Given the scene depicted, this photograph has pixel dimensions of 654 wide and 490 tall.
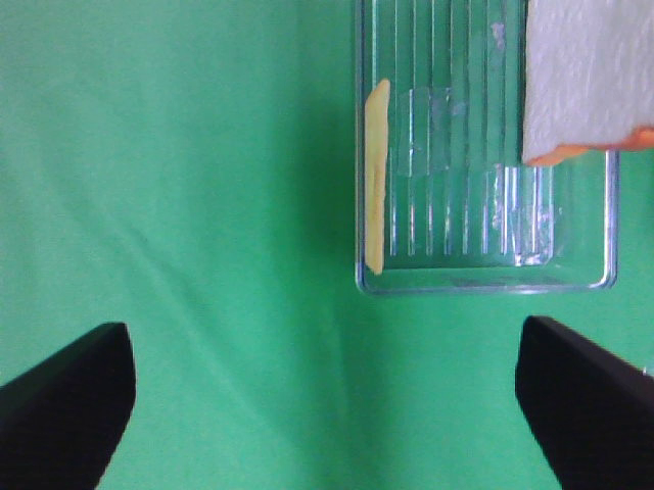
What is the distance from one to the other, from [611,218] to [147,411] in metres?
0.273

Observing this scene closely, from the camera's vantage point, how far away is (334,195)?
11.59 inches

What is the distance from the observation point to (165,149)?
284 millimetres

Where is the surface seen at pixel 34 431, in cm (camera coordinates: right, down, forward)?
(-4.7, 3.3, 8.1)

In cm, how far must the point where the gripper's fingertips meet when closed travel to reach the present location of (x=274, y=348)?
17.9

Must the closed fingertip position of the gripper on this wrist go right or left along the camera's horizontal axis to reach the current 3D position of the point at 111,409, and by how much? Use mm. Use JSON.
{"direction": "left", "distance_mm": 45}

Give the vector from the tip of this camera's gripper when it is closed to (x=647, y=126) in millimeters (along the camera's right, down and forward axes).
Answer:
(128, -70, 82)

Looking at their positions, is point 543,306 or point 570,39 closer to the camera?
point 570,39

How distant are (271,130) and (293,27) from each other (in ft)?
0.197

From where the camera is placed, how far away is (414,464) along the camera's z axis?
0.996 ft

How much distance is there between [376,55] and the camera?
0.965 ft

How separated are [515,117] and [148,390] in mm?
265

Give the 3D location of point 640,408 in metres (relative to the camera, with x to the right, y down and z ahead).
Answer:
(0.049, 0.029, 0.079)

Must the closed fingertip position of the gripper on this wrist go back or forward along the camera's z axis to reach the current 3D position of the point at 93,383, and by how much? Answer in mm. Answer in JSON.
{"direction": "back", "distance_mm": 20}

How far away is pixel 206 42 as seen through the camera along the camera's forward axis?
0.285 metres

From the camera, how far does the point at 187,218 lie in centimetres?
28.6

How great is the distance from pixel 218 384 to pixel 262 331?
0.127 ft

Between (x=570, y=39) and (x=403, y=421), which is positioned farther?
(x=403, y=421)

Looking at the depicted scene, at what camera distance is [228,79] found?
287 millimetres

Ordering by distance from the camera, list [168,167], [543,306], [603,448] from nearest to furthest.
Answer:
[603,448]
[168,167]
[543,306]

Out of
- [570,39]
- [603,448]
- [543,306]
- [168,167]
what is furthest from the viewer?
[543,306]

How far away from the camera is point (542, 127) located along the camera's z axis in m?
0.278

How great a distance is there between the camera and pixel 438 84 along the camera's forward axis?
0.979ft

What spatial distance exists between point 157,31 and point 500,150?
0.209m

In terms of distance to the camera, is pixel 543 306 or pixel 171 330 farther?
pixel 543 306

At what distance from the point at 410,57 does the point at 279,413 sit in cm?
22.1

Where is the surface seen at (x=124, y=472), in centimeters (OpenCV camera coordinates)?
(-11.3, 14.0, 28.6)
